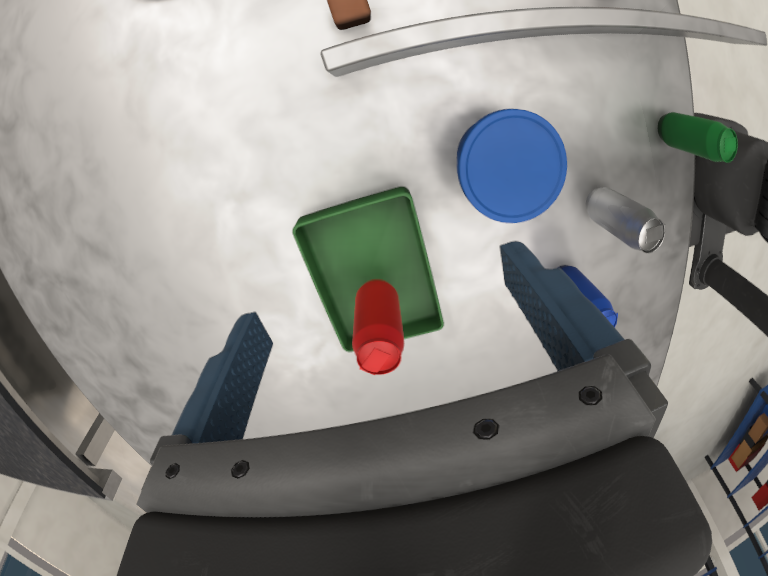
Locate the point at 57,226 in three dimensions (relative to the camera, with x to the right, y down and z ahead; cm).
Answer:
(-41.1, -7.7, 30.9)

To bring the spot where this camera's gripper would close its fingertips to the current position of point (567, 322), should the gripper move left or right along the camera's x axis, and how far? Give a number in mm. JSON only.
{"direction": "right", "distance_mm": 55}

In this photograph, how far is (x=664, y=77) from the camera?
251mm

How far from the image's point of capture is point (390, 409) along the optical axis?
1.520ft

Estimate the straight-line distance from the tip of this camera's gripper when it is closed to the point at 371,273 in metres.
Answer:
0.203

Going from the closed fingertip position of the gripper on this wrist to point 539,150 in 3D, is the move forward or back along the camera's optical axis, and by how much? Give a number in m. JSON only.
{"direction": "forward", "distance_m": 0.095}

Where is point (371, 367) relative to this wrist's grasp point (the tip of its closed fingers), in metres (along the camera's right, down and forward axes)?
(-0.007, 0.056, 0.109)

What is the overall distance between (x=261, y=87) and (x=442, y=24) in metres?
0.163

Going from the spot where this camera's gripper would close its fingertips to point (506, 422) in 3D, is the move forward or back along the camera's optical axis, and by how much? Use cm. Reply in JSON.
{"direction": "back", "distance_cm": 9.6}

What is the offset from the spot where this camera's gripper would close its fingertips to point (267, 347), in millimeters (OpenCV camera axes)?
(-51, 23, 3)

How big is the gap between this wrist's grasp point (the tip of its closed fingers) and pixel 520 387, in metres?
0.096

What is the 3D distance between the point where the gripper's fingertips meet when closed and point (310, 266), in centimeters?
18.6

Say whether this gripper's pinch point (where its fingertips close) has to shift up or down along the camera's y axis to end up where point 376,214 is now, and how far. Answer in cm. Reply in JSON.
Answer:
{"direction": "up", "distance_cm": 7.3}

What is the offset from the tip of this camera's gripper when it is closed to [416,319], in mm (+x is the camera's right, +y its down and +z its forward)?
(38, 30, 231)

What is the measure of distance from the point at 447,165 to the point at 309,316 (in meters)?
0.214

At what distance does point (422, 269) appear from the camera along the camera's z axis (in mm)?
356

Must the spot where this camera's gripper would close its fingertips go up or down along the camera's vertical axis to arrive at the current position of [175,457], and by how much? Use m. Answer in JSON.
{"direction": "down", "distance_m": 0.037}

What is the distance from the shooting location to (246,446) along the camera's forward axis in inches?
2.73

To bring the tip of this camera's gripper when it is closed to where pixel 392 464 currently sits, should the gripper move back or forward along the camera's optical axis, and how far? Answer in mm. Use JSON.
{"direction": "back", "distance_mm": 97}

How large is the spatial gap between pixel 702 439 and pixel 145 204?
4.646m
